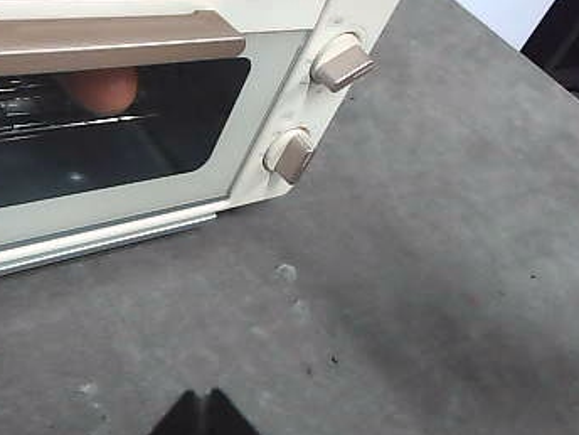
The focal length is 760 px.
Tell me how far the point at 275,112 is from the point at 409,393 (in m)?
0.210

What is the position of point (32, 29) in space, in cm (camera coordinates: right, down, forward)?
(-10.4, -7.6, 30.2)

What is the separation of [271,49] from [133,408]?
218 millimetres

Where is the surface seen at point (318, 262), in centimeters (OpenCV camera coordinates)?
(2.2, 3.4, 58.6)

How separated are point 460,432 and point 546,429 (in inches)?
3.03

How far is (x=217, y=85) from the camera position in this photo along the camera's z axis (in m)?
0.433

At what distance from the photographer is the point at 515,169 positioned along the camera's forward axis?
32.71 inches

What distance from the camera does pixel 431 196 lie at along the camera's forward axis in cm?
72.2

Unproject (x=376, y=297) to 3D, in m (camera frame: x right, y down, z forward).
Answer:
(0.065, 0.060, 0.584)

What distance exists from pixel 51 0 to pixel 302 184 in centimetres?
36.3

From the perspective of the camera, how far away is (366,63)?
477 mm

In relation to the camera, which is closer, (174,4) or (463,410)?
(174,4)

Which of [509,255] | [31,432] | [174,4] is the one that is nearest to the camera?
[174,4]

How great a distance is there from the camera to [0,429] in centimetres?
38.2

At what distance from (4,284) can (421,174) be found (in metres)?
0.427

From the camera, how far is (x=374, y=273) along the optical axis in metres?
0.604

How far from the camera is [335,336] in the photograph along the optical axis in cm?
53.7

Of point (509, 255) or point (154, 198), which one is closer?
point (154, 198)

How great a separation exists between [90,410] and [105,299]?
0.081m

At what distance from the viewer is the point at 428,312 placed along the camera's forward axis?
598mm

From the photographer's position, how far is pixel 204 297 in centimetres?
50.9

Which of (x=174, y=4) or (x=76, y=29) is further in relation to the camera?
(x=174, y=4)

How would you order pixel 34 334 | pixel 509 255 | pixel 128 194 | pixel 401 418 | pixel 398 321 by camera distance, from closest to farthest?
pixel 34 334, pixel 128 194, pixel 401 418, pixel 398 321, pixel 509 255
